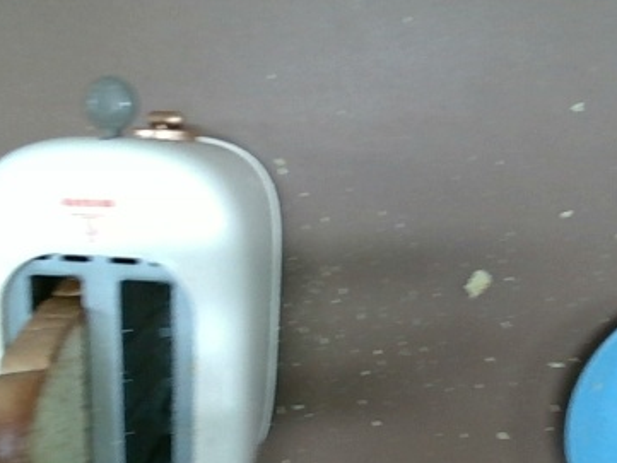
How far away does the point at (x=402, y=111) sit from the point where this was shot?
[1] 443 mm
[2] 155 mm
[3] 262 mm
[1] 443 mm
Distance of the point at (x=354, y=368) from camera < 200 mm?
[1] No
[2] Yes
[1] No
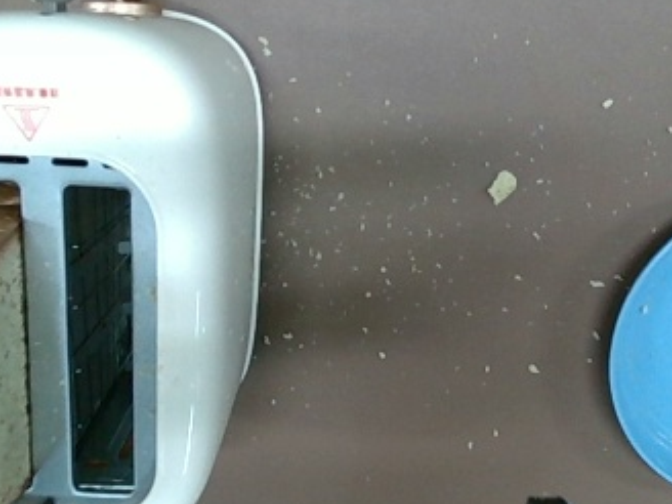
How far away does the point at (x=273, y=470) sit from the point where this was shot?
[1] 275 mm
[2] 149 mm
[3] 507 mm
[3] 507 mm
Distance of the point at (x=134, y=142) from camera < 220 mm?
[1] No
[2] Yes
[1] No
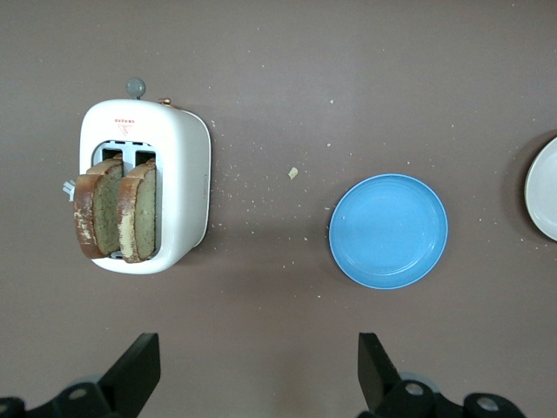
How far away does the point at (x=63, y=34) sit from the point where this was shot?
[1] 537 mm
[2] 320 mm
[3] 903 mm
[1] 537 mm
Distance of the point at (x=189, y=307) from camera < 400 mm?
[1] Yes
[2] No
[2] No
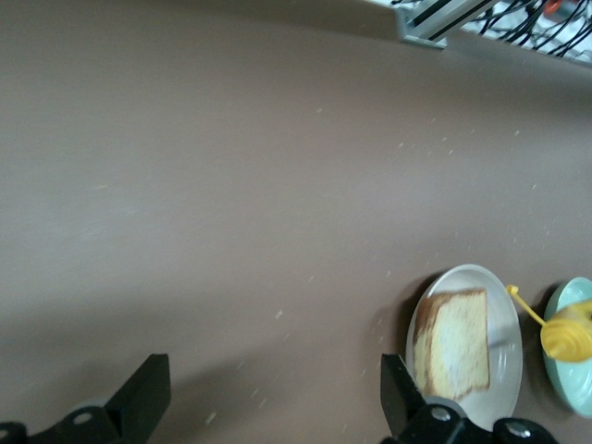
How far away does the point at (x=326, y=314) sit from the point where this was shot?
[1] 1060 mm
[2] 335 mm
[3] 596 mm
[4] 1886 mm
[2] 335 mm
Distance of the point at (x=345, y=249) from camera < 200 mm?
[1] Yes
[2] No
[2] No
